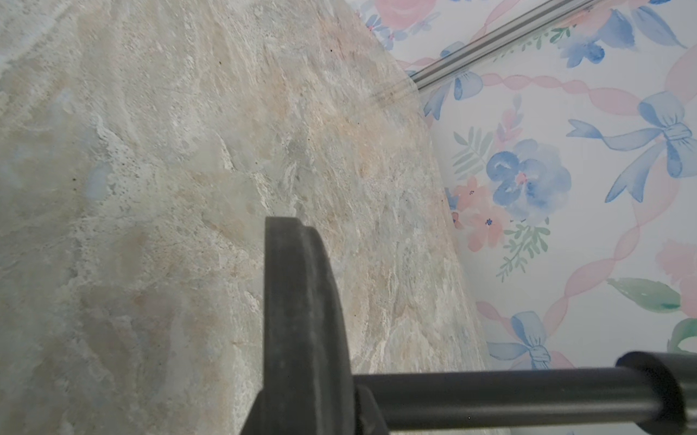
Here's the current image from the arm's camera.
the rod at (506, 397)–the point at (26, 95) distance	0.216 metres
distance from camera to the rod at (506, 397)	0.123 metres
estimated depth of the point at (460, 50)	0.816 metres
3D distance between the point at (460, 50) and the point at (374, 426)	0.868 metres
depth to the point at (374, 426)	0.078 metres
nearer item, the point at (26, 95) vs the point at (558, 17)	the point at (26, 95)
